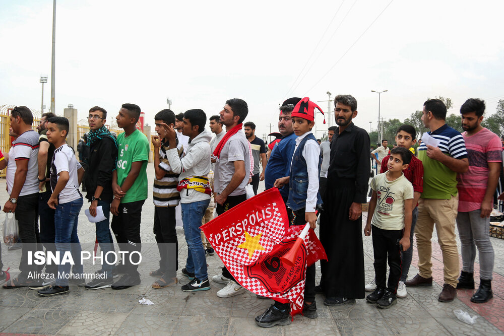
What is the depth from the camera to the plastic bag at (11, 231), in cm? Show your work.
Edges: (10, 212), (10, 246)
Physical size across the line of sight ~ 39.1 cm
Size in the image = 246 - 212 = 34 px
Focal length ~ 330 px
Depth = focal length * physical size / size in the image = 330 * 39.1 / 34 = 379.5 cm
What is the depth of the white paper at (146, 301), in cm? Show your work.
Edges: (138, 301), (153, 303)
Physical size across the line of sight ~ 15.1 cm
Size in the image = sqrt((153 - 138)**2 + (303 - 301)**2) = 15 px
Depth = focal length * physical size / size in the image = 330 * 15.1 / 15 = 332.2 cm
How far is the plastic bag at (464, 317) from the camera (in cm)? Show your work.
Edges: (453, 312), (475, 320)
Physical size across the line of sight ~ 21.7 cm
Size in the image = sqrt((475 - 453)**2 + (320 - 312)**2) = 23 px
Depth = focal length * physical size / size in the image = 330 * 21.7 / 23 = 311.3 cm
